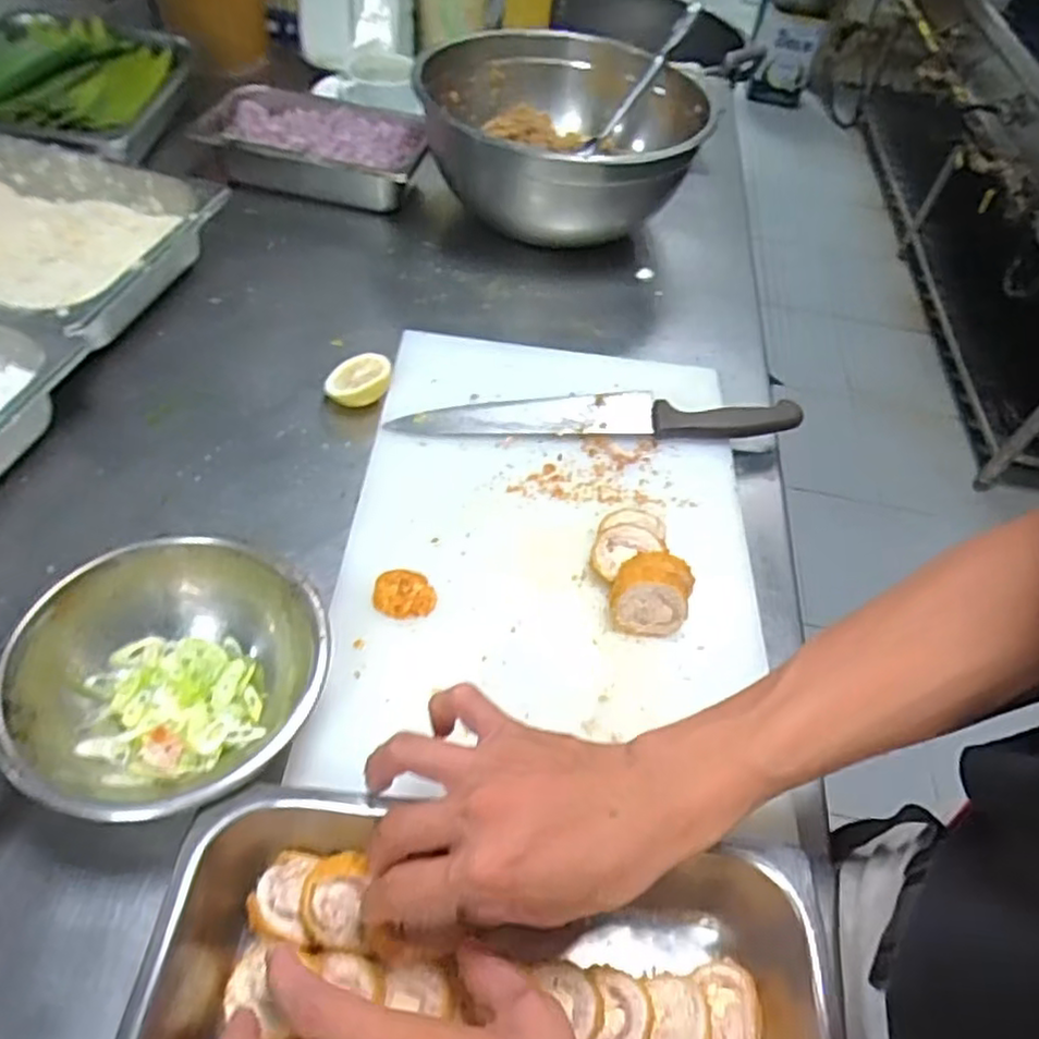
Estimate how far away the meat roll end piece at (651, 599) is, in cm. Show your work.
Endpoints: (651, 551), (651, 637)
True size: about 6.0 cm
Size in the image = 637 - 551 = 86 px
Focal length: about 740 px
Distance from the camera = focal length * true size / size in the image = 740 * 6.0 / 86 = 51.6 cm
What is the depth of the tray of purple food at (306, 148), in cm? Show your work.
Endpoints: (192, 124), (417, 170)
True size: about 27.6 cm
Size in the image = sqrt((417 - 192)^2 + (170 - 124)^2) = 230 px
Distance from the camera = focal length * true size / size in the image = 740 * 27.6 / 230 = 88.8 cm
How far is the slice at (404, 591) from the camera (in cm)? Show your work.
Endpoints: (372, 594), (437, 594)
True size: about 4.5 cm
Size in the image = 437 - 372 = 65 px
Distance from the camera = focal length * true size / size in the image = 740 * 4.5 / 65 = 51.2 cm
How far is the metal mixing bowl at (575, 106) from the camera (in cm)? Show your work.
Endpoints: (423, 120), (716, 120)
True size: about 33.3 cm
Size in the image = 716 - 423 = 293 px
Distance from the camera = focal length * true size / size in the image = 740 * 33.3 / 293 = 84.1 cm
